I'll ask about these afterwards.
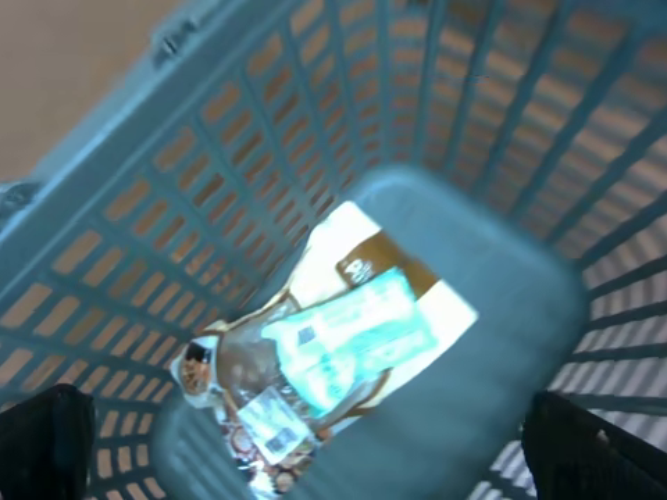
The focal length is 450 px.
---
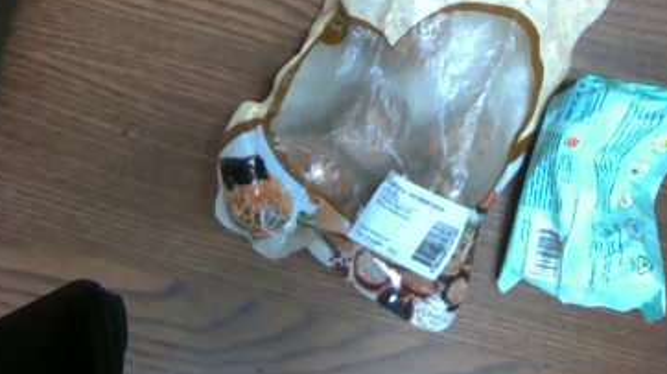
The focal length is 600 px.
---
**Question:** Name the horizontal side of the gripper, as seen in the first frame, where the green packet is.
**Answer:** right

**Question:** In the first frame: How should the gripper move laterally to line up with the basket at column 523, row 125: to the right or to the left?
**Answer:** right

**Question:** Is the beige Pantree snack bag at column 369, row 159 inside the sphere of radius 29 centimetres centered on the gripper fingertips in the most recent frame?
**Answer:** yes

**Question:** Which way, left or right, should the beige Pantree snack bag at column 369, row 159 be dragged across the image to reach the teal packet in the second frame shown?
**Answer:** right

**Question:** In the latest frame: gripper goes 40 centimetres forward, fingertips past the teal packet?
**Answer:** yes

